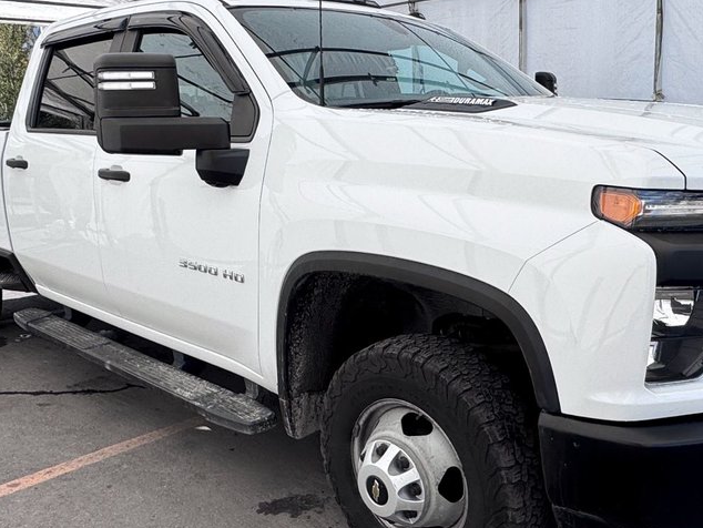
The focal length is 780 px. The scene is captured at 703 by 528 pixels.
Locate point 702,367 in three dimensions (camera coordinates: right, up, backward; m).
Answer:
(0.87, -0.26, -1.88)

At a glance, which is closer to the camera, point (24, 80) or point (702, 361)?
point (702, 361)

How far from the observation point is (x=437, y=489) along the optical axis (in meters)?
2.34

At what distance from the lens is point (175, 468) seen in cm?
347

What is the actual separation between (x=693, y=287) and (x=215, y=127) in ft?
4.99

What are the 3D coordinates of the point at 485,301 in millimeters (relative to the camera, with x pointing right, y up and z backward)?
(353, -98, -2033)

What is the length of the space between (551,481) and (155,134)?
1530 mm

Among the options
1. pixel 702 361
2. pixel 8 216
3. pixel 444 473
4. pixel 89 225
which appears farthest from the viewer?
pixel 8 216

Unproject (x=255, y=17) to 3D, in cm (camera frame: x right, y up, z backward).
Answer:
(-38, 97, -309)

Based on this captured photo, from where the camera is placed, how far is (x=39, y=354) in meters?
5.20

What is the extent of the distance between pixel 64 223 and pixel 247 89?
146 centimetres

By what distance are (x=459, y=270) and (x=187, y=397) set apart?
1.47 m

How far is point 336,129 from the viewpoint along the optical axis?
8.10ft

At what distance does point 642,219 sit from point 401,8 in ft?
34.0

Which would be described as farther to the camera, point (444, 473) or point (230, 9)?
point (230, 9)

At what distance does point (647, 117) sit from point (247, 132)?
1.34m

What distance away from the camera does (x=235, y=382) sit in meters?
4.20

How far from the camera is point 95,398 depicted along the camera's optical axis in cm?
438

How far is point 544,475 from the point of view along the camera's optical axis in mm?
2009

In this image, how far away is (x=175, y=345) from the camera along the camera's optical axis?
332 centimetres

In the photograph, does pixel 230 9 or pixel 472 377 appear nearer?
pixel 472 377

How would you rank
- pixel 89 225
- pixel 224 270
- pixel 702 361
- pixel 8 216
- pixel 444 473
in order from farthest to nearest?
pixel 8 216
pixel 89 225
pixel 224 270
pixel 444 473
pixel 702 361

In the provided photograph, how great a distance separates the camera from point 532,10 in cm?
936
